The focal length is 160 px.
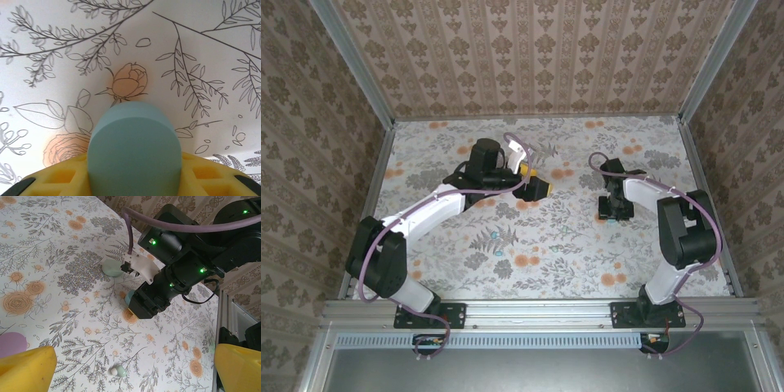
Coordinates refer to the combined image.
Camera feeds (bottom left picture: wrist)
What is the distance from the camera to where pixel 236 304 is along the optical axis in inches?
25.49

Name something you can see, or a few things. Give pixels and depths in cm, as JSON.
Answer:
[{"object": "lilac case", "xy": [10, 343], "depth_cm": 22.6}, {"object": "mint case", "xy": [112, 268], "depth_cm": 39.1}]

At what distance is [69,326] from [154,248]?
0.20m

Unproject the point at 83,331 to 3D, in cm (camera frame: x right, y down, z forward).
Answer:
(-9.1, 7.0, 29.9)

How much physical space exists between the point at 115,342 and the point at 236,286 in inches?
22.14

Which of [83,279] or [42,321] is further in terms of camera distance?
[83,279]

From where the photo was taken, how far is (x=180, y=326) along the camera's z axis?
1.409 ft

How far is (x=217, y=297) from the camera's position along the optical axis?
0.62 meters

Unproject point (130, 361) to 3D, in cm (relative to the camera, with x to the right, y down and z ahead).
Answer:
(-0.3, 13.1, 31.1)

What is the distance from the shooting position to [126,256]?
31.5 centimetres

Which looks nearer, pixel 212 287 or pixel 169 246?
pixel 169 246

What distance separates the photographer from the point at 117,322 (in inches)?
13.58

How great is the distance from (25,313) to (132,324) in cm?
20.9

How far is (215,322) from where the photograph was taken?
1.704ft

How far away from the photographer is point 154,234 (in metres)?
0.22

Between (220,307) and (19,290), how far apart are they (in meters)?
0.61

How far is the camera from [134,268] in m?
0.30

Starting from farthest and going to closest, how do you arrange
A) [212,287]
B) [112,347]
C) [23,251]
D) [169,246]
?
[212,287] → [23,251] → [112,347] → [169,246]
